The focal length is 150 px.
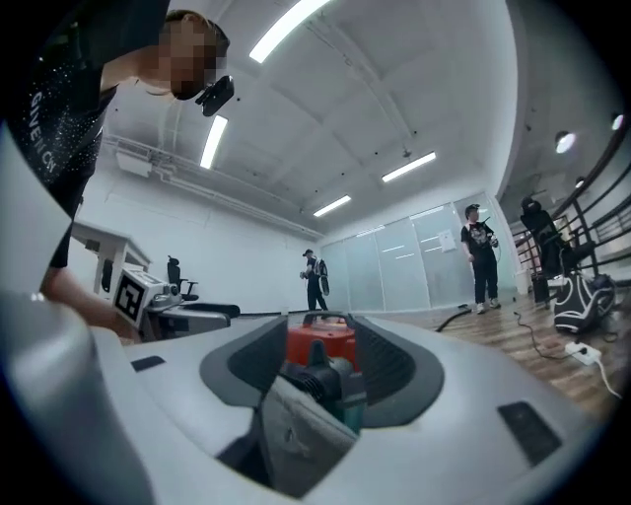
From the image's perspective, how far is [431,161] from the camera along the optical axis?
316.5cm

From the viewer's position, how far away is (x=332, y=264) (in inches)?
210.33

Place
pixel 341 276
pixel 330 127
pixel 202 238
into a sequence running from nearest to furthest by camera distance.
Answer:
pixel 330 127, pixel 202 238, pixel 341 276

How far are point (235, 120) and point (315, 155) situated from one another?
2100 mm

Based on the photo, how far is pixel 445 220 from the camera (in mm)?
3069

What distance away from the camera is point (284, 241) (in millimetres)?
5029

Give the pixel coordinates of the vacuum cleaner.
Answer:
(320, 345)

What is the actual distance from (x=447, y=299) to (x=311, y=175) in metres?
4.947

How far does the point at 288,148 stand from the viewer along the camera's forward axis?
10.800 feet

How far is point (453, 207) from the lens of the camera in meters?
2.942

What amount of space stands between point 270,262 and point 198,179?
319.0 centimetres

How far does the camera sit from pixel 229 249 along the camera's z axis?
3.690 metres

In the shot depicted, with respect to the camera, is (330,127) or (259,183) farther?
(259,183)

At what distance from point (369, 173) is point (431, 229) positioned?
7.497ft

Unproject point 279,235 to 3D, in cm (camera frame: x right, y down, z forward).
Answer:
(-129.3, -51.2, 495.3)

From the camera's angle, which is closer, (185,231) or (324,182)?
(185,231)

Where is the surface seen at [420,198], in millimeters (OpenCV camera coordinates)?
(2889, -1449, 3582)

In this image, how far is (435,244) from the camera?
318.4 cm
